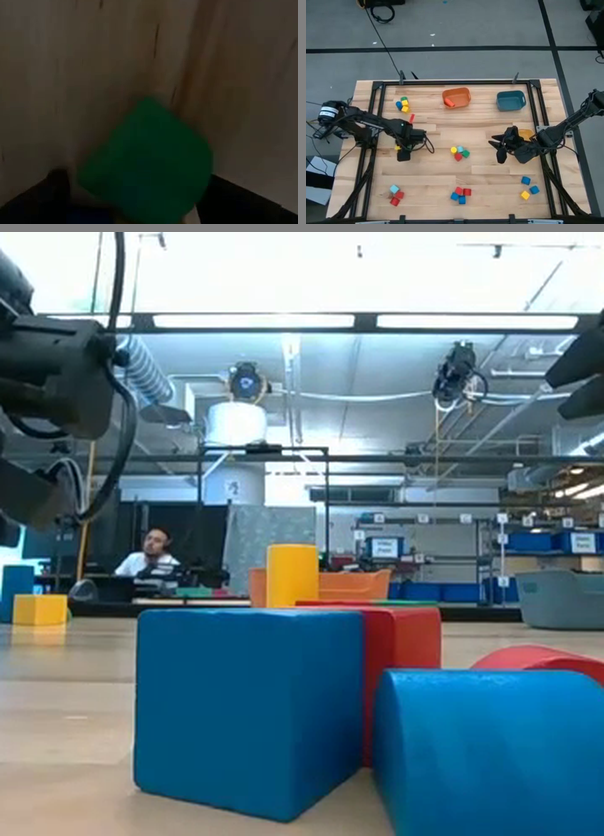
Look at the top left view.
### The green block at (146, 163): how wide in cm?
3.3 cm

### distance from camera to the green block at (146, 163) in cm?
8.3 cm

